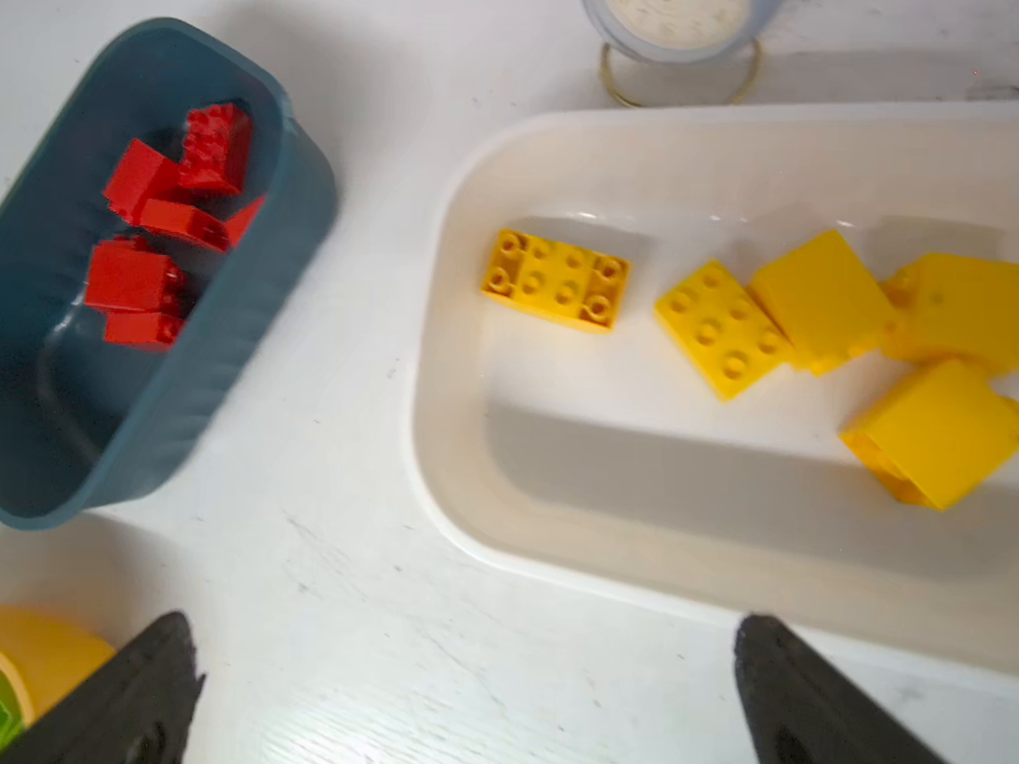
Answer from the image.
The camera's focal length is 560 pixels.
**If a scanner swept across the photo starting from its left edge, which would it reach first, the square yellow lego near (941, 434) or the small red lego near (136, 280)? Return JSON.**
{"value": "the small red lego"}

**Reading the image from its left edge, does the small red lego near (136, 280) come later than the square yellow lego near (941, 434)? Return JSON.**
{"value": "no"}

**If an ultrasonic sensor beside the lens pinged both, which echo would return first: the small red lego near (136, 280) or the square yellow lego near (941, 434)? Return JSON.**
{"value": "the square yellow lego"}

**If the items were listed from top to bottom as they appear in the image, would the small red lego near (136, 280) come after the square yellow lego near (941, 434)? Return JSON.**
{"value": "no"}

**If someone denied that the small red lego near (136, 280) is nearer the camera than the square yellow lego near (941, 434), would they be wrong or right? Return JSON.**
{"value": "right"}

